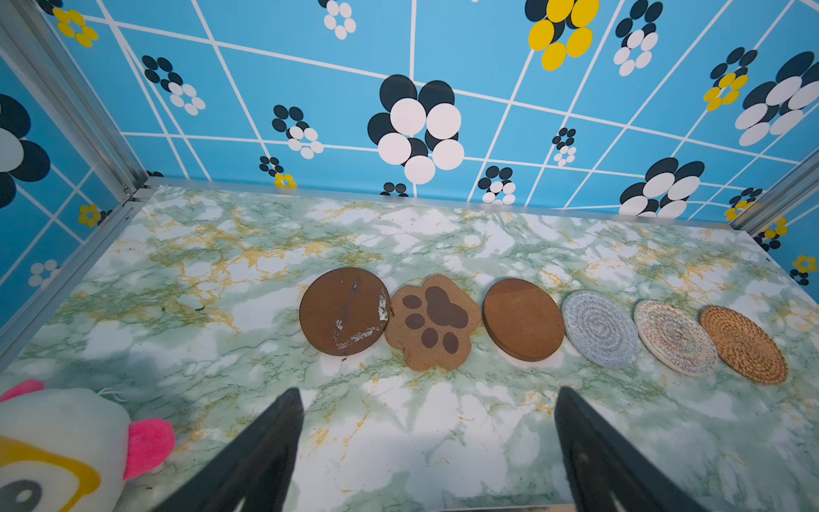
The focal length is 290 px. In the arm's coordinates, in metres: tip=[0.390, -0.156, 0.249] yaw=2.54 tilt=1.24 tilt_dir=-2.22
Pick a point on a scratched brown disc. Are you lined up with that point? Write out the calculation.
Scratched brown disc: pixel (344, 310)
Where the gripper would land if lowered vertically: (382, 489)
Offset right in the image ≈ -0.065 m
Offset up in the image ≈ 0.163 m
Image right, in the arm's axes = (cos(yaw), sin(yaw)) = (cos(2.54), sin(2.54)) = (-0.824, 0.566)
Image up, in the arm's axes = (-sin(yaw), cos(yaw)) = (-0.566, -0.824)
Move = offset right × image right + offset up × image up = -0.065 × (-0.824, 0.566) + 0.163 × (-0.566, -0.824) = (-0.039, -0.171) m
Goal = tip + move = (0.390, -0.156) + (-0.039, -0.171) = (0.351, -0.327) m
Length of the move = √((-0.039)² + (-0.171)²) = 0.175 m
Lined up (within 0.02 m)? 0.175 ≥ 0.02, so no
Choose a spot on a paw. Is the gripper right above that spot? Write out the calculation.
Paw: pixel (431, 321)
Where the gripper would land if lowered vertically: (382, 489)
Offset right in the image ≈ 0.048 m
Offset up in the image ≈ 0.159 m
Image right, in the arm's axes = (cos(yaw), sin(yaw)) = (cos(2.54), sin(2.54)) = (-0.824, 0.566)
Image up, in the arm's axes = (-sin(yaw), cos(yaw)) = (-0.566, -0.824)
Move = offset right × image right + offset up × image up = 0.048 × (-0.824, 0.566) + 0.159 × (-0.566, -0.824) = (-0.130, -0.104) m
Goal = tip + move = (0.390, -0.156) + (-0.130, -0.104) = (0.260, -0.260) m
Length of the move = √((-0.130)² + (-0.104)²) = 0.166 m
Lined up (within 0.02 m)? 0.166 ≥ 0.02, so no
